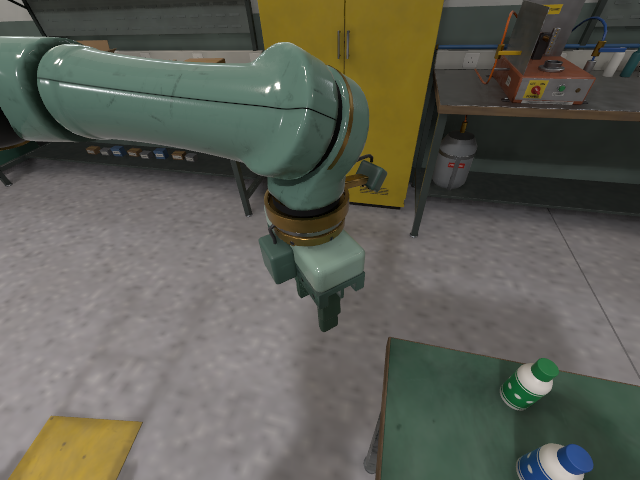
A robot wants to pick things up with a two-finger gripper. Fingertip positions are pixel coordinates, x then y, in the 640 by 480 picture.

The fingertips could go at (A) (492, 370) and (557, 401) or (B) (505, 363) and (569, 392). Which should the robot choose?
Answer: B

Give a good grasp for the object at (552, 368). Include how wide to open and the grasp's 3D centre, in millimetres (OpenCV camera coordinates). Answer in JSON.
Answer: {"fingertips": [[513, 359], [557, 399]], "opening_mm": 57, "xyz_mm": [278, 180, 372]}

